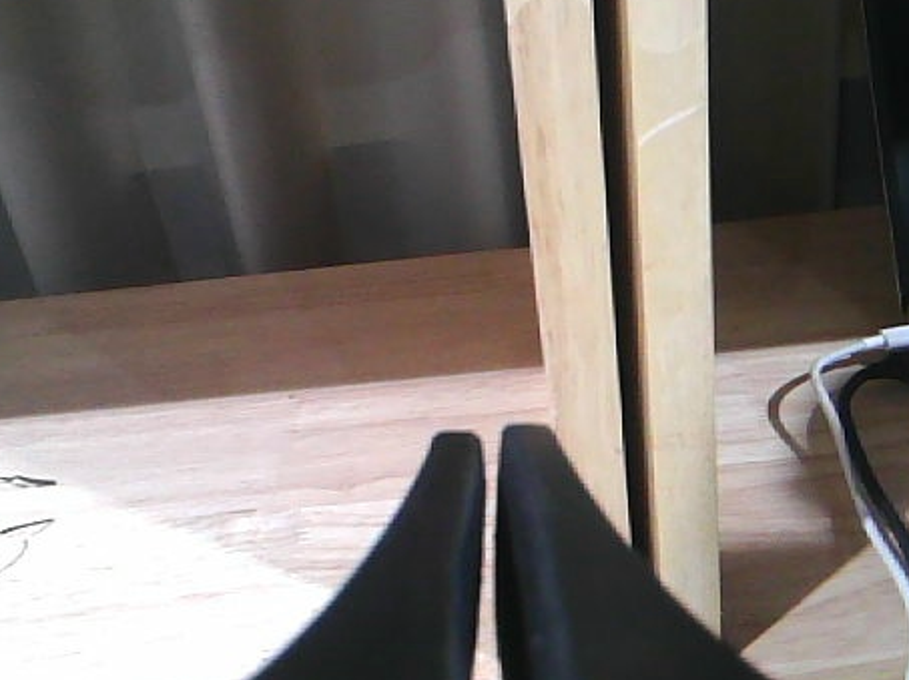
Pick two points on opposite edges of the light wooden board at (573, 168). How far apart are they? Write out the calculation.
Real size ~ 1.8 cm
Endpoints: (524, 174), (602, 166)
Size in pixels = sqrt((602 - 524)**2 + (174 - 166)**2) = 78 px
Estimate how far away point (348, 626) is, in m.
0.08
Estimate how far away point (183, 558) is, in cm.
36.4
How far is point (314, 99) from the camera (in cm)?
62.0
